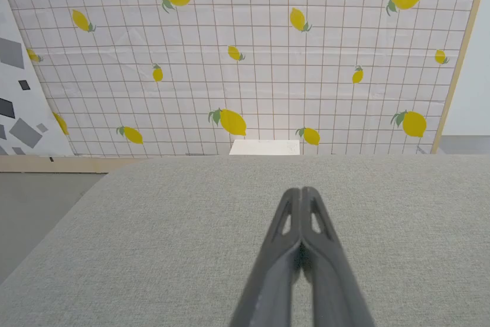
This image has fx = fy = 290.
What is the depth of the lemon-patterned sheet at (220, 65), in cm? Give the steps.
True size ≈ 125.4 cm
Endpoints: (35, 65), (454, 65)
Size in the image = 454 − 35 = 419 px
Depth = focal length × true size ÷ size in the image = 290 × 125.4 ÷ 419 = 86.8 cm
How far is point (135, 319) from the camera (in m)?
0.228
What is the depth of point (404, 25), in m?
0.785
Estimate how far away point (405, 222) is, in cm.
31.2
